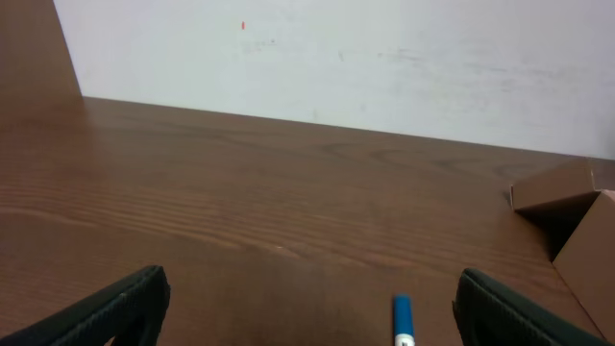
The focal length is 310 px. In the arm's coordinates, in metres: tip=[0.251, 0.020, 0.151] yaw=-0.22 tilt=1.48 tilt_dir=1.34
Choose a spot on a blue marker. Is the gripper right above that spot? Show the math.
Blue marker: pixel (402, 310)
Where the gripper would land: below the picture
Offset right in the picture ≈ 0.095 m
Offset up in the picture ≈ 0.104 m
Picture right, in the arm's axes = (cos(yaw), sin(yaw)) = (cos(-0.22), sin(-0.22)) = (0.976, -0.218)
Picture up, in the arm's axes = (-sin(yaw), cos(yaw)) = (0.218, 0.976)
Move = offset right * picture right + offset up * picture up = 0.095 * (0.976, -0.218) + 0.104 * (0.218, 0.976) = (0.115, 0.081) m
Target = tip + move = (0.251, 0.020) + (0.115, 0.081) = (0.366, 0.101) m
Length of the move = sqrt(0.115^2 + 0.081^2) = 0.141 m
Lined up (within 0.02 m)? 0.141 >= 0.02, so no
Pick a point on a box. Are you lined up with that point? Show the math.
Box: pixel (562, 197)
Where the gripper would land: below the picture
Offset right in the picture ≈ 0.287 m
Offset up in the picture ≈ 0.212 m
Picture right, in the arm's axes = (cos(yaw), sin(yaw)) = (cos(-0.22), sin(-0.22)) = (0.976, -0.218)
Picture up, in the arm's axes = (-sin(yaw), cos(yaw)) = (0.218, 0.976)
Move = offset right * picture right + offset up * picture up = 0.287 * (0.976, -0.218) + 0.212 * (0.218, 0.976) = (0.326, 0.144) m
Target = tip + move = (0.251, 0.020) + (0.326, 0.144) = (0.577, 0.164) m
Length of the move = sqrt(0.326^2 + 0.144^2) = 0.356 m
Lined up (within 0.02 m)? 0.356 >= 0.02, so no
